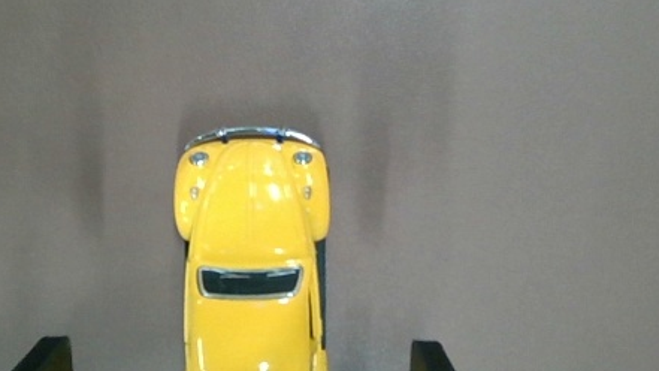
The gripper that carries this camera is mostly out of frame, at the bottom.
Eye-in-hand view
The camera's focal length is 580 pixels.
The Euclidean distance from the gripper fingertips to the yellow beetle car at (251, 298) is 1.7cm.
